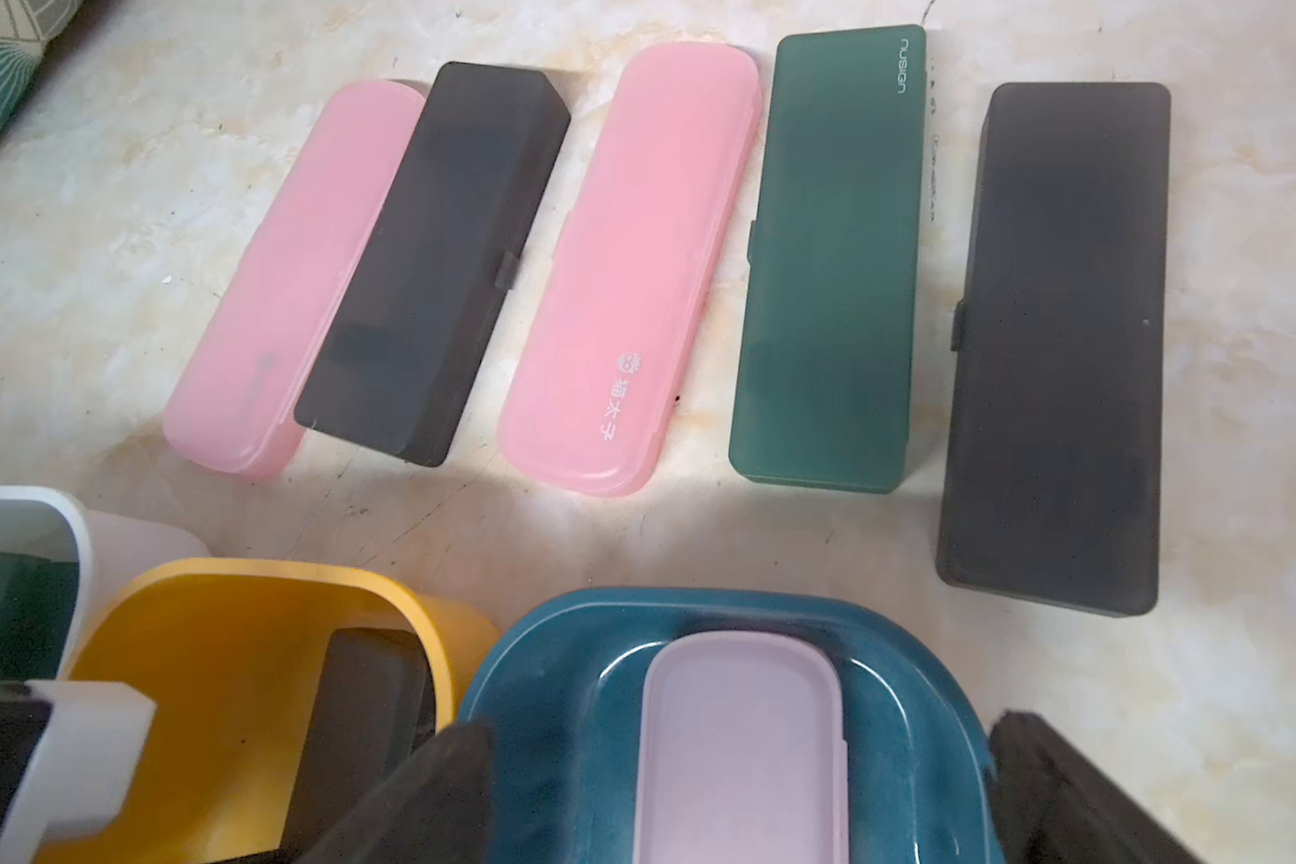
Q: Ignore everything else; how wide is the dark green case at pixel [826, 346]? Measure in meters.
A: The dark green case at pixel [826, 346] is roughly 0.073 m across.
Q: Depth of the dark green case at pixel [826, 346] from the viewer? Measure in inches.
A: Seen from the camera, the dark green case at pixel [826, 346] lies at a depth of 9.9 in.
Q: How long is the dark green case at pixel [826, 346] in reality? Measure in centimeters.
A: The length of the dark green case at pixel [826, 346] is about 20.5 cm.
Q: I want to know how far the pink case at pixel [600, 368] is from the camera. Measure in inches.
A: The pink case at pixel [600, 368] has a depth from the camera of 10.8 in.
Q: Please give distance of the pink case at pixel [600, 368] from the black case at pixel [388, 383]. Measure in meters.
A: distance from the pink case at pixel [600, 368] to the black case at pixel [388, 383] is roughly 0.109 m
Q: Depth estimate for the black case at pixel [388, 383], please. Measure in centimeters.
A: From the lens, the black case at pixel [388, 383] is about 29.1 cm away.
